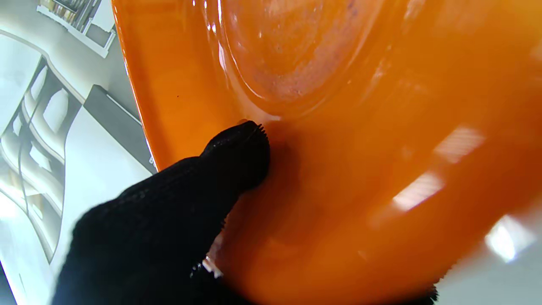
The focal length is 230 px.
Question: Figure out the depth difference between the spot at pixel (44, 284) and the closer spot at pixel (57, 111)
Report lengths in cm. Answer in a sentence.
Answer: The distance from the camera to the spot at pixel (44, 284) exceeds that to the spot at pixel (57, 111) by 7.9 cm.

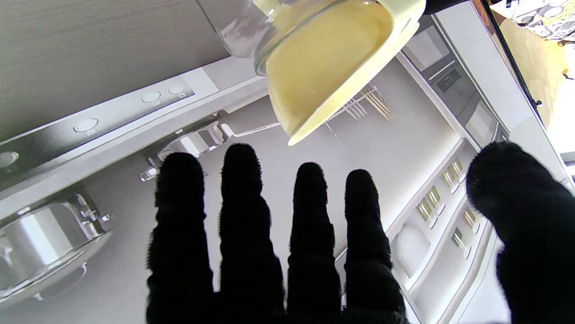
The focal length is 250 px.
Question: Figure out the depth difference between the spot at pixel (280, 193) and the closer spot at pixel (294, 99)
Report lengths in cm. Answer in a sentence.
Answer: The distance from the camera to the spot at pixel (280, 193) exceeds that to the spot at pixel (294, 99) by 30.0 cm.

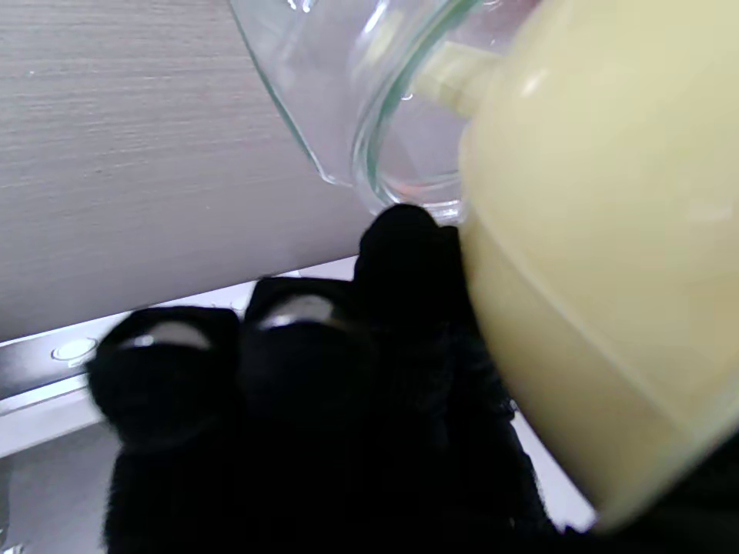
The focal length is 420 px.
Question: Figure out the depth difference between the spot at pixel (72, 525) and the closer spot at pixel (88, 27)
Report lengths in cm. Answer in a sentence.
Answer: The distance from the camera to the spot at pixel (72, 525) exceeds that to the spot at pixel (88, 27) by 10.5 cm.

